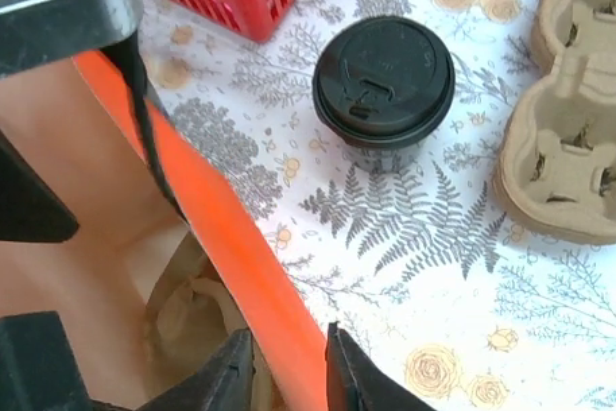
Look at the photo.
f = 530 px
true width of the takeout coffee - 0.087m
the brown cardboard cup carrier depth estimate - 0.342m
